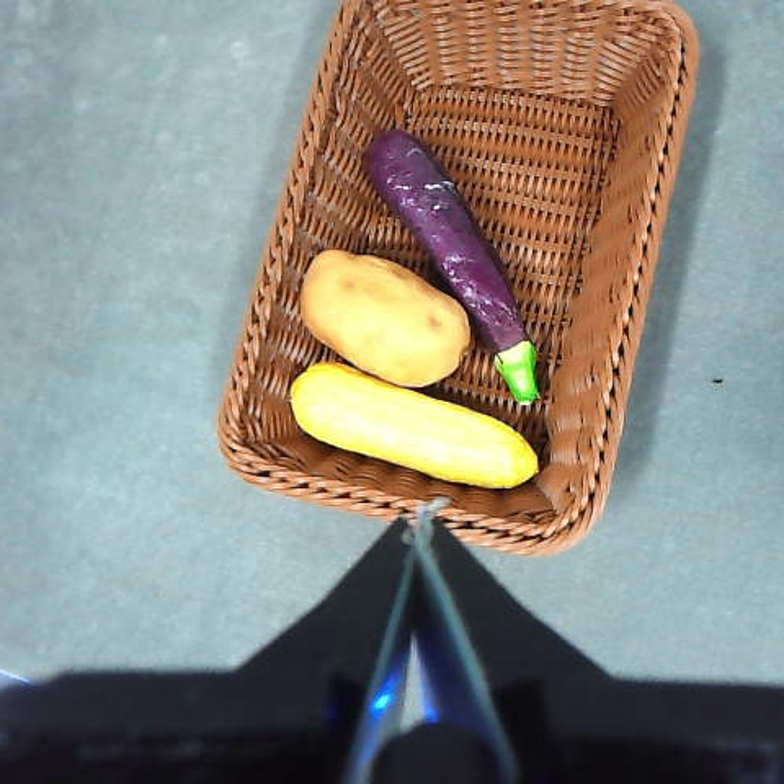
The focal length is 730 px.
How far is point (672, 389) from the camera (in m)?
0.403
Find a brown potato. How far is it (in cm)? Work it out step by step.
Position in the image: (384, 319)
Opposite edges: (304, 279), (462, 358)
Apparent size = √((462 - 304)² + (358 - 279)²) = 177 px
Actual size ≈ 8.9 cm
Distance from the camera = focal length × actual size / apparent size = 730 × 8.9 / 177 = 36.7 cm
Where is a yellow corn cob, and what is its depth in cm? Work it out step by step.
Position in the image: (414, 425)
Opposite edges: (290, 388), (535, 475)
Apparent size = √((535 - 290)² + (475 - 388)²) = 260 px
Actual size ≈ 13.2 cm
Distance from the camera = focal length × actual size / apparent size = 730 × 13.2 / 260 = 37.1 cm
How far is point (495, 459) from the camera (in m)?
0.361
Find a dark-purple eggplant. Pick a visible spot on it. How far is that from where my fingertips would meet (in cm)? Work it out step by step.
Where the fingertips would meet: pixel (425, 531), depth ≈ 13.4 cm
Dark-purple eggplant: pixel (445, 229), depth ≈ 38.1 cm
Forward = object depth - fingertip depth = 38.1 - 13.4 = 24.7 cm
Right of the fingertips ≈ 1.0 cm
Down from the fingertips ≈ -10.9 cm
Distance = √(forward² + right² + down²) = √(24.7² + 1.0² + (-10.9)²) = 27.0 cm
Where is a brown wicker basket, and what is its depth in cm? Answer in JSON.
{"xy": [618, 312], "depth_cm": 35.3}
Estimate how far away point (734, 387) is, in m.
0.398
